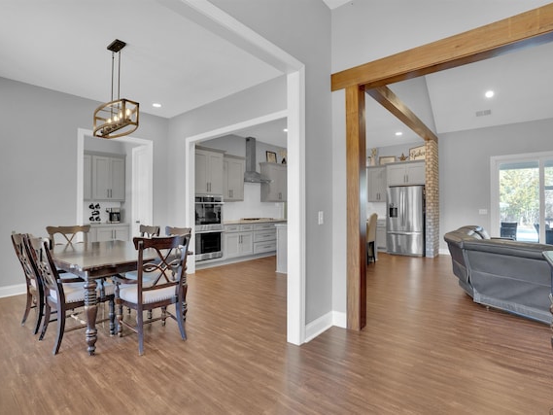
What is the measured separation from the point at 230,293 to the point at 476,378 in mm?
2890

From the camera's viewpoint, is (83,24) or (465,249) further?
(465,249)

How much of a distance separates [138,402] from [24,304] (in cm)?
298

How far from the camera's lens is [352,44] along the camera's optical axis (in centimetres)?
291

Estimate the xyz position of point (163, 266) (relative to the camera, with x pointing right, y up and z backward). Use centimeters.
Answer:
(-99, -52, -262)

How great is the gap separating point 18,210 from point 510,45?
18.8 ft

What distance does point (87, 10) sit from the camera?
265 cm

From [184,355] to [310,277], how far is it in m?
1.22

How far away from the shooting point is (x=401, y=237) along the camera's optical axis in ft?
23.7

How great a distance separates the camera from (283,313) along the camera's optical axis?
3320 mm

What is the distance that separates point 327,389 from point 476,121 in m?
7.14

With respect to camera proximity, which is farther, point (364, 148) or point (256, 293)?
point (256, 293)

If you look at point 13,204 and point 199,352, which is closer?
point 199,352

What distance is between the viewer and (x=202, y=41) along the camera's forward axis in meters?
3.18

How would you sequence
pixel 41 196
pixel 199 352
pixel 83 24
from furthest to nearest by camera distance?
pixel 41 196, pixel 83 24, pixel 199 352

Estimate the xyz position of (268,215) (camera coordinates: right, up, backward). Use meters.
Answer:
(-0.22, -0.22, -8.24)

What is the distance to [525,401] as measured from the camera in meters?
1.79

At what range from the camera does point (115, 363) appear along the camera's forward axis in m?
2.27

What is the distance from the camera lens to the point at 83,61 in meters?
3.57

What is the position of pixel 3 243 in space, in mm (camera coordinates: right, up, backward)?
(-3670, -485, -4012)

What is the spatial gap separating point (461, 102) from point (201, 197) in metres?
5.79

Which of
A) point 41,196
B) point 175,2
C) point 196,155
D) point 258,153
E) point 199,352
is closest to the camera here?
point 175,2

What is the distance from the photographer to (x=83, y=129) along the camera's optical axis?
185 inches
